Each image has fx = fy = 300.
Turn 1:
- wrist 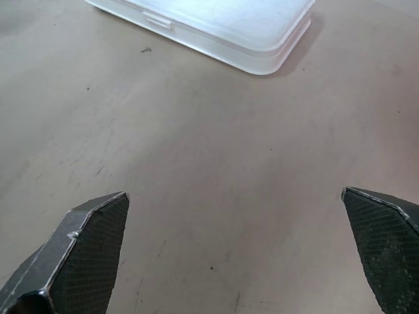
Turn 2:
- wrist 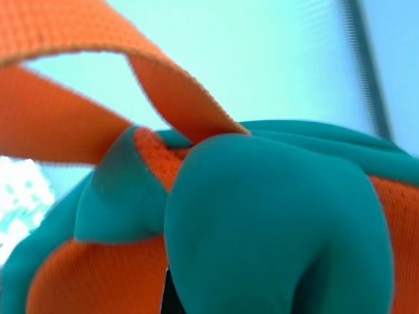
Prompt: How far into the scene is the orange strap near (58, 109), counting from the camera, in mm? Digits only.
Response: 79

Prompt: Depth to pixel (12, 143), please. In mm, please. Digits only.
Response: 79

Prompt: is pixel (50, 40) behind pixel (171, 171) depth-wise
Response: nope

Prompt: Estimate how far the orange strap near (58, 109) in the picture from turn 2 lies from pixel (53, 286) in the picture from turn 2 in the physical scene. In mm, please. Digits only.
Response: 50

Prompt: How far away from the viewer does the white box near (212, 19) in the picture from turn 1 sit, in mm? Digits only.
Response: 209

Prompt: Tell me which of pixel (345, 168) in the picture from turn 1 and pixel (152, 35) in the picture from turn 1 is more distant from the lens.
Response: pixel (152, 35) in the picture from turn 1

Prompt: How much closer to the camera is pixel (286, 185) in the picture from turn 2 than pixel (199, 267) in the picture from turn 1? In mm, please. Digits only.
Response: 87

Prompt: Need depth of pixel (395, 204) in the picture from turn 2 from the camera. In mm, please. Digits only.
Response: 70

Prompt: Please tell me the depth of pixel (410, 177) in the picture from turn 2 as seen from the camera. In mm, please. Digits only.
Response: 72

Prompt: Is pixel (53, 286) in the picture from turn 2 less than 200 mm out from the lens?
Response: yep

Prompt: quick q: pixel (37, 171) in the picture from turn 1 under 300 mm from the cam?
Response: yep

